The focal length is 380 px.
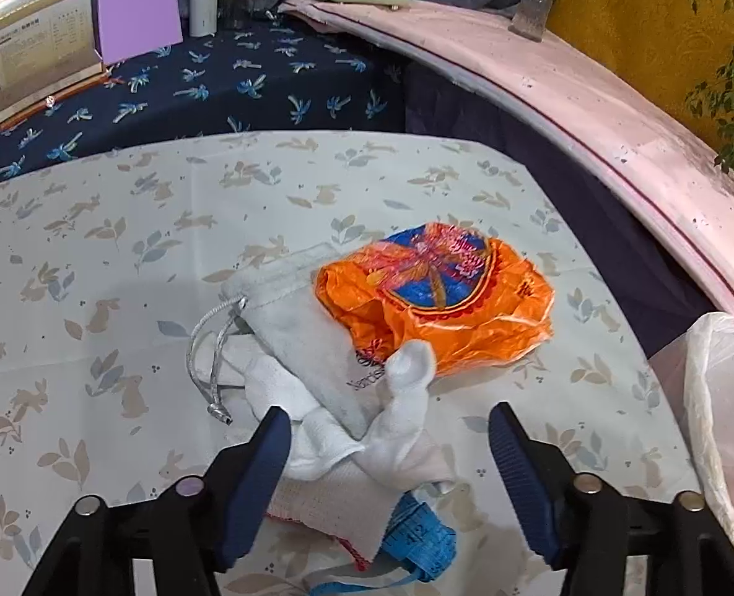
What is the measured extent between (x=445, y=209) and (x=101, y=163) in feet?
0.953

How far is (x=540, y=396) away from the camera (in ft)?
0.596

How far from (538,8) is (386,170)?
877 mm

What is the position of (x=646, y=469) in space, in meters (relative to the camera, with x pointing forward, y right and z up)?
(0.156, 0.157, -0.097)

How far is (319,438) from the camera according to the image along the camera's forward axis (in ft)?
0.414

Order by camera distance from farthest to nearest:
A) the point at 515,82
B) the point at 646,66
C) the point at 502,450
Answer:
the point at 646,66
the point at 515,82
the point at 502,450

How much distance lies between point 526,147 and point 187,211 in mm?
503

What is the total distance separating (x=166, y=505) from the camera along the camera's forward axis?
0.063m

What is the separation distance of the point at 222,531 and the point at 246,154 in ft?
0.897

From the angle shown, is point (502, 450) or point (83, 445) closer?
point (502, 450)

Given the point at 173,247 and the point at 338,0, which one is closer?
the point at 173,247

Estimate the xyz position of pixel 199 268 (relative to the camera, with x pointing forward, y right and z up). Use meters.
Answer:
(0.202, -0.095, 0.017)

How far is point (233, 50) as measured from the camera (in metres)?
0.533

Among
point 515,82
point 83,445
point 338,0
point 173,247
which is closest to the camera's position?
point 83,445

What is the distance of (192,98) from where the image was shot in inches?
15.81

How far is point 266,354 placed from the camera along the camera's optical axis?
0.476 feet

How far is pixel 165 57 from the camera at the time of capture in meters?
0.493

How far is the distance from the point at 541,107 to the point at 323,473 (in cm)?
42.9

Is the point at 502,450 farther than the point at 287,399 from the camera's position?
No

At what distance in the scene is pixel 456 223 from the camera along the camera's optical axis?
25.5 cm

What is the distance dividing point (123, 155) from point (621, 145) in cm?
49.6

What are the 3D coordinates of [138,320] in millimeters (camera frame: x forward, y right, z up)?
(177, -123, -11)

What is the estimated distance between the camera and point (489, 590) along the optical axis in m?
0.119
